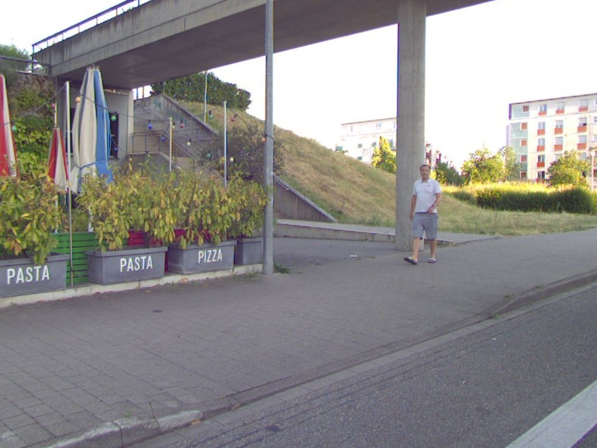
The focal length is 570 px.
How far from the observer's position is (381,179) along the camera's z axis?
30.2 m

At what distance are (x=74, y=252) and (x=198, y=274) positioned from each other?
1.85 metres

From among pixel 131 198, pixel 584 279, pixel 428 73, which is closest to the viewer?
pixel 131 198

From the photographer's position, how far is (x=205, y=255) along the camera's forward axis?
26.9 ft

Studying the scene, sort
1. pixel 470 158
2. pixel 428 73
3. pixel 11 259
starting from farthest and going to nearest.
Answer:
pixel 470 158, pixel 428 73, pixel 11 259

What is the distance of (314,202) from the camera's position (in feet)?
68.6

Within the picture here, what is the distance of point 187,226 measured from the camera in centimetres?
845

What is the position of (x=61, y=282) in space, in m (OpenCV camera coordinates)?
(-2.84, 0.68, 6.57)

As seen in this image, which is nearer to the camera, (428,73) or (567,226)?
(428,73)

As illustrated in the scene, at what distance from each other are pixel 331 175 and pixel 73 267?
66.1 feet

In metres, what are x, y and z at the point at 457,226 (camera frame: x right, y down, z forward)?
(4.90, 0.06, 18.94)

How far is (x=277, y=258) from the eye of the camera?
1085cm

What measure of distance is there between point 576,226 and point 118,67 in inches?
646

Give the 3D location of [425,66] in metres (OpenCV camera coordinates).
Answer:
(2.71, -3.29, 12.74)

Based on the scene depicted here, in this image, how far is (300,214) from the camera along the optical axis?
21.2 metres

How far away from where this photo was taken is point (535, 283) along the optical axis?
8629 mm

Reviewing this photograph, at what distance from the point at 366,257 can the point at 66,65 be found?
47.3ft

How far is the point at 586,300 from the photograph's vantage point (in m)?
8.16

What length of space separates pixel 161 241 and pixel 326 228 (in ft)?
29.0

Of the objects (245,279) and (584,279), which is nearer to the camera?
(245,279)

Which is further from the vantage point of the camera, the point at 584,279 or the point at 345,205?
the point at 345,205

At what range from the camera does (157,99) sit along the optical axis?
1056 inches

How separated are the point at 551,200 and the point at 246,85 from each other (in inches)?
746
